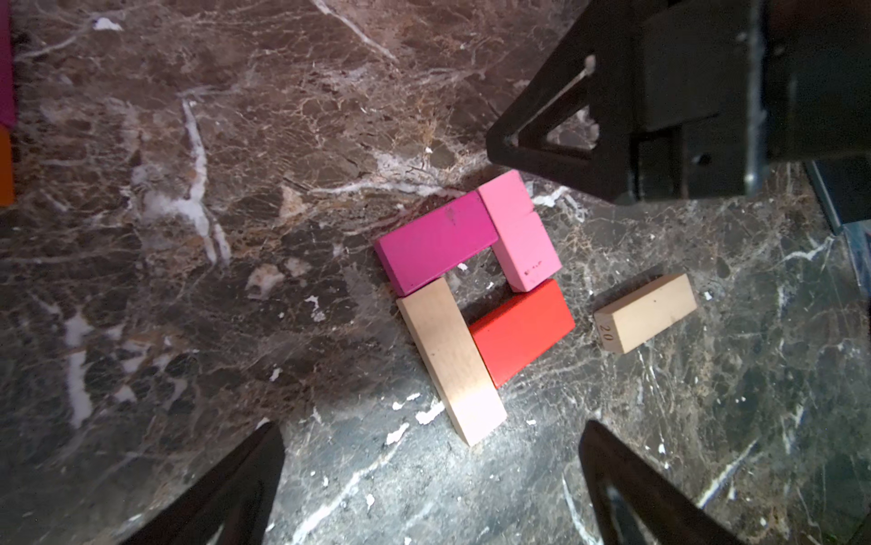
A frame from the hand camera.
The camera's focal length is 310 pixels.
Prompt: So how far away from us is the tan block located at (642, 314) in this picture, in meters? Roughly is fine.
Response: That's 0.19 meters.

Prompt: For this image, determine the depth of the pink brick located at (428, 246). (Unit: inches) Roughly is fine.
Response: 6 inches from the camera.

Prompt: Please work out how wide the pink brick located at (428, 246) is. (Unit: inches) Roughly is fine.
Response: Close to 1 inch.

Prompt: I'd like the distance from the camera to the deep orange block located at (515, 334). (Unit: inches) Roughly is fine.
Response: The deep orange block located at (515, 334) sits about 6 inches away.

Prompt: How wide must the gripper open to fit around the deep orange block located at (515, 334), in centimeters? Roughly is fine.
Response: Around 3 centimeters across.

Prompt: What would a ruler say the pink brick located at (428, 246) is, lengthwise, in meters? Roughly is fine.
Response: I'd put the pink brick located at (428, 246) at 0.06 meters.

